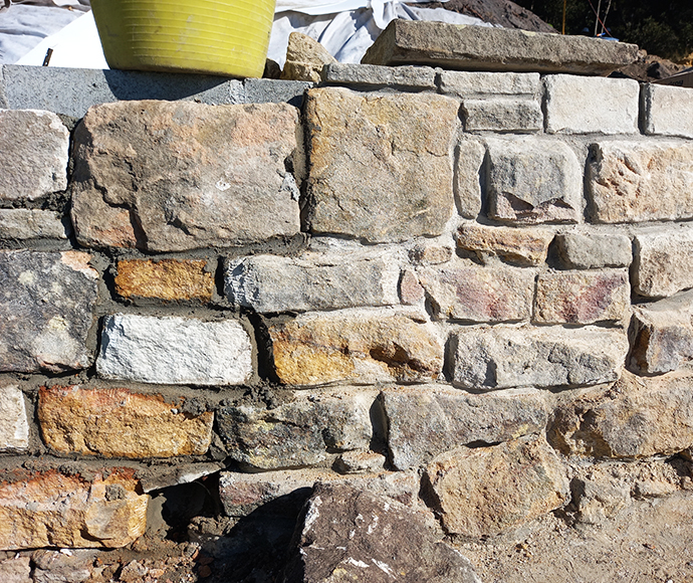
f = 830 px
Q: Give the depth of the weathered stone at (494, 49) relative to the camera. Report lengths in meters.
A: 1.61 m
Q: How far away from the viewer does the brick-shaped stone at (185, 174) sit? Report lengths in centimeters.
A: 149 cm
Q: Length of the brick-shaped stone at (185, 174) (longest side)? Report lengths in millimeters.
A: 410 mm
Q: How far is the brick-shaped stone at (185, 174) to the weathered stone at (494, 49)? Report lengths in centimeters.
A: 64 cm
